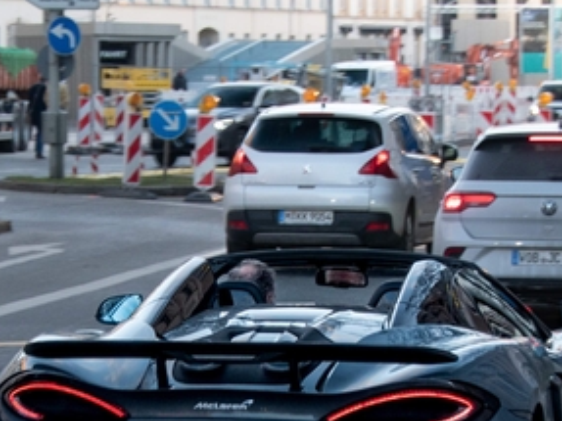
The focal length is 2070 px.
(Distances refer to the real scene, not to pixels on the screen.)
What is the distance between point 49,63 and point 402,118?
13228 mm

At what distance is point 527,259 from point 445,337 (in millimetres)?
8140

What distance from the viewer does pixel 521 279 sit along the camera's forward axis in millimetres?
14492

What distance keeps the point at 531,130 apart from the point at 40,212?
14253mm

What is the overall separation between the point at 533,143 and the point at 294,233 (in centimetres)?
574

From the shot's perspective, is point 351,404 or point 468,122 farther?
point 468,122

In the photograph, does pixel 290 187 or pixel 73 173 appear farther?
pixel 73 173

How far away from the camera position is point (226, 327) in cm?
664

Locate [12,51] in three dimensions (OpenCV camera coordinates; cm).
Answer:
(-783, -463, 6040)

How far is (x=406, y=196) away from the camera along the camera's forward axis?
20604 millimetres

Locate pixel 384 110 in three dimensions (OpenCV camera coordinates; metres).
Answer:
(1.07, -1.03, 21.32)

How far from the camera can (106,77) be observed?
6976 centimetres

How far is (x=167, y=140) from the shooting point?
1344 inches

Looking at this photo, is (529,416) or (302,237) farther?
(302,237)

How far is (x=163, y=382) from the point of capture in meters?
6.06

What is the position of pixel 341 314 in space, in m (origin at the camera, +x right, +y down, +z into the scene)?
(0.20, 0.34, 6.84)

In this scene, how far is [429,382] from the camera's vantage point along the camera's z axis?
6.02m

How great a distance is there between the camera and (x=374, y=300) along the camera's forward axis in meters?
7.08

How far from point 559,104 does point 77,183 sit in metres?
27.4

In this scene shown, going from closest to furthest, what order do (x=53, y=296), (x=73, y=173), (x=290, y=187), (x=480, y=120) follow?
1. (x=53, y=296)
2. (x=290, y=187)
3. (x=73, y=173)
4. (x=480, y=120)

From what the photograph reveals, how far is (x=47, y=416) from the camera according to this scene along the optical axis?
615 centimetres

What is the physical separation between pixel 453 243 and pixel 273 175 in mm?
5761

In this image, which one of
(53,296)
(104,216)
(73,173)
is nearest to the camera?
(53,296)
